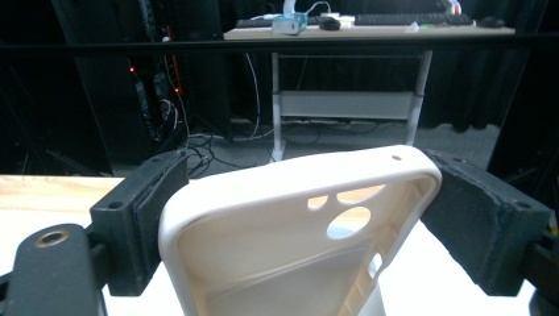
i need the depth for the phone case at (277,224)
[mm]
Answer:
83 mm
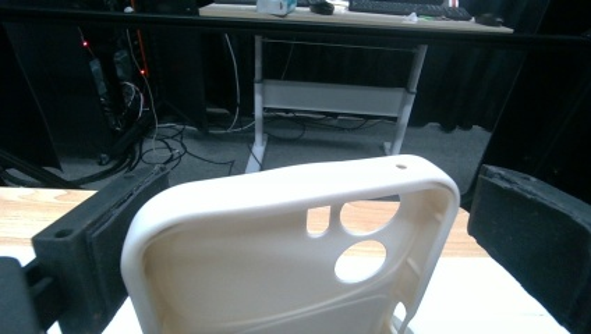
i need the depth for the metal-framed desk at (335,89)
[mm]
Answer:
1582 mm
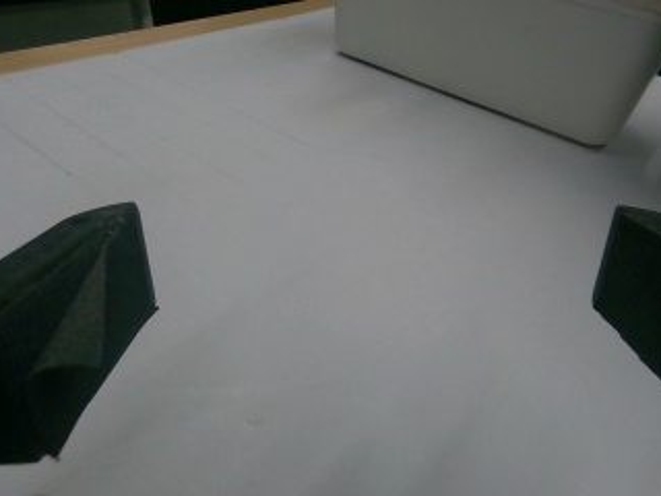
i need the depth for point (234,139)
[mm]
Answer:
299 mm
